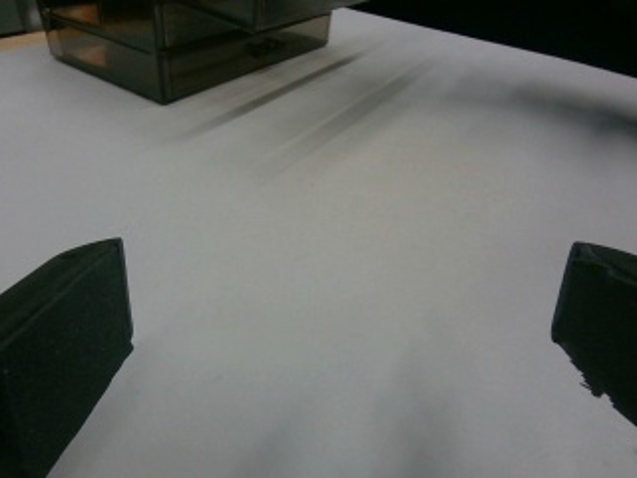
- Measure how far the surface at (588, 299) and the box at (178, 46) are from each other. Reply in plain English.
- Straight line: 11.7 inches.
